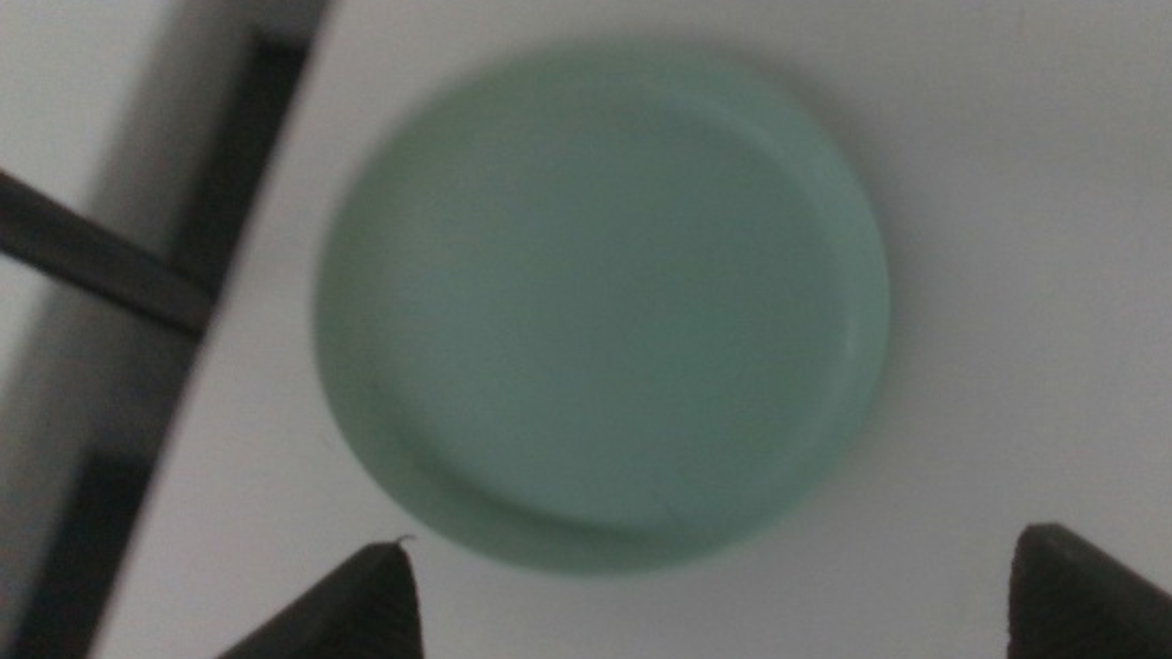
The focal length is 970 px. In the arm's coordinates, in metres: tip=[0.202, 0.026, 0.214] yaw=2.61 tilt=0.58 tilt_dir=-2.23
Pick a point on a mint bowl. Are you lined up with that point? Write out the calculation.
Mint bowl: at (602, 324)
Where the gripper would land: (656, 583)
Offset right in the image ≈ -0.017 m
Offset up in the image ≈ 0.088 m
Image right, in the arm's axes = (cos(yaw), sin(yaw)) = (cos(2.61), sin(2.61)) = (-0.862, 0.507)
Image up, in the arm's axes = (-sin(yaw), cos(yaw)) = (-0.507, -0.862)
Move = offset right * image right + offset up * image up = -0.017 * (-0.862, 0.507) + 0.088 * (-0.507, -0.862) = (-0.030, -0.084) m
New position = tip + move = (0.202, 0.026) + (-0.030, -0.084) = (0.172, -0.058) m
Distance to move = sqrt((-0.030)^2 + (-0.084)^2) = 0.089 m
Lined up (within 0.02 m)? 0.089 >= 0.02, so no
